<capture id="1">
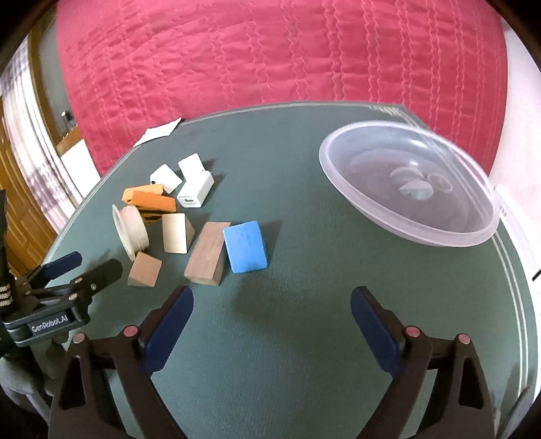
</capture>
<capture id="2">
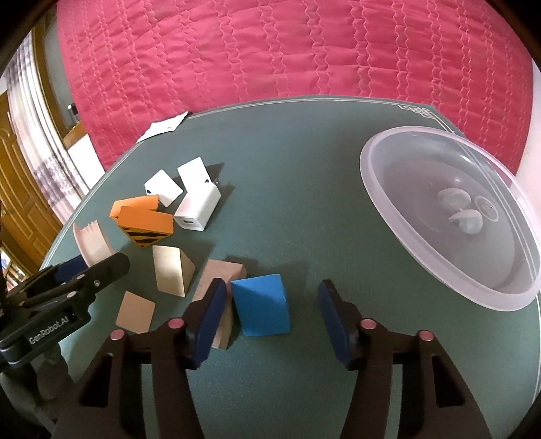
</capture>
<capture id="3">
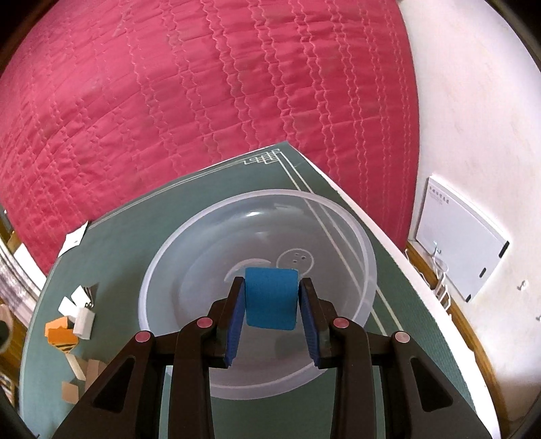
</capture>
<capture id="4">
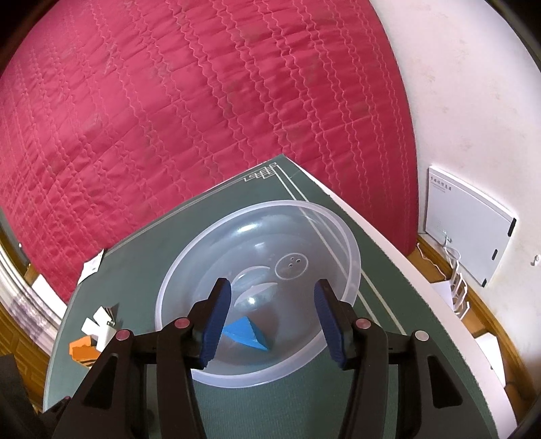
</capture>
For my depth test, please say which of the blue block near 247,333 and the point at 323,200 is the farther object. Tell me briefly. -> The point at 323,200.
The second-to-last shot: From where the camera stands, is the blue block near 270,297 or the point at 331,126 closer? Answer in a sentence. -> The blue block near 270,297 sits closer.
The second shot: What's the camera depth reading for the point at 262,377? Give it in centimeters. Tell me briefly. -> 9.8 cm, roughly.
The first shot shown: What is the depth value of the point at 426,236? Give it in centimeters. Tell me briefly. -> Approximately 11.8 cm.
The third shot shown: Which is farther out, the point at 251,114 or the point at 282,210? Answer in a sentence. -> The point at 251,114 is the farther one.
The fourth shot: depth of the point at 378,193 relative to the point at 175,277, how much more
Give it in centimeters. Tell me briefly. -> 40.4 cm behind.
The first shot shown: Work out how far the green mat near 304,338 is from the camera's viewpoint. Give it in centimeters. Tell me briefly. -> Somewhere near 12.4 cm.
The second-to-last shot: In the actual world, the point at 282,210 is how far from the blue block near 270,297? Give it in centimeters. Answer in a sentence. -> They're about 15.3 cm apart.
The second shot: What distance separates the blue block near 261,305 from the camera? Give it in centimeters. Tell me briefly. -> Looks like 11.1 cm.
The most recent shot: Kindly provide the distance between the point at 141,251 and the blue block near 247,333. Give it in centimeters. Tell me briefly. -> 38.0 cm
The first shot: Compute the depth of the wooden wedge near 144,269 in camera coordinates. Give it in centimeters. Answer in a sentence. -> The wooden wedge near 144,269 sits about 17.1 cm away.
